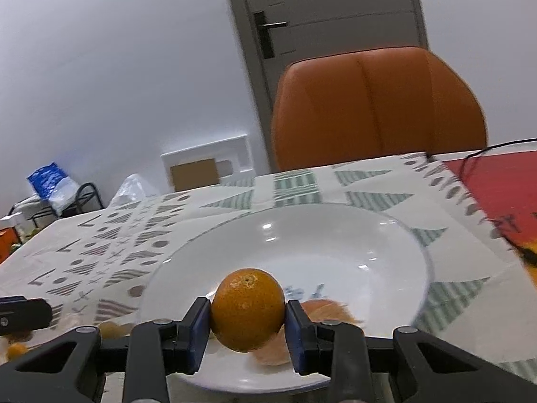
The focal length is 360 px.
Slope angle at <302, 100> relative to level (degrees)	60 degrees
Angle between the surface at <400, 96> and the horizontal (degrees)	73 degrees
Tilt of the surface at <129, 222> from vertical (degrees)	90 degrees
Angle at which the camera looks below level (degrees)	23 degrees
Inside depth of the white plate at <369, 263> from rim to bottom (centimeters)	3cm
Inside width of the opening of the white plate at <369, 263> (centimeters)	19cm
